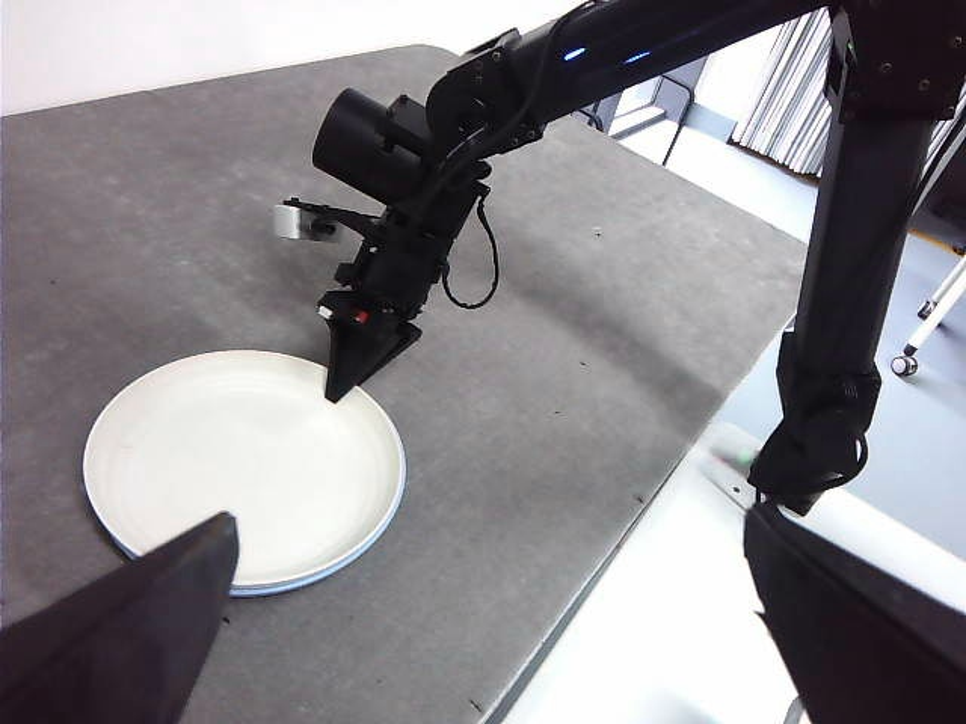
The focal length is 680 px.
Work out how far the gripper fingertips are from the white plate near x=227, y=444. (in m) Close to 0.429 m.
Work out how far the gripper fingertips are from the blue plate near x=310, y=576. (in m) Close to 0.352 m.
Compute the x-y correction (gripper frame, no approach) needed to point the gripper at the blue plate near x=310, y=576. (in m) Move 0.118 m to the left and 0.210 m down.
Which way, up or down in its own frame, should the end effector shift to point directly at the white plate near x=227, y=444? Move the gripper down.
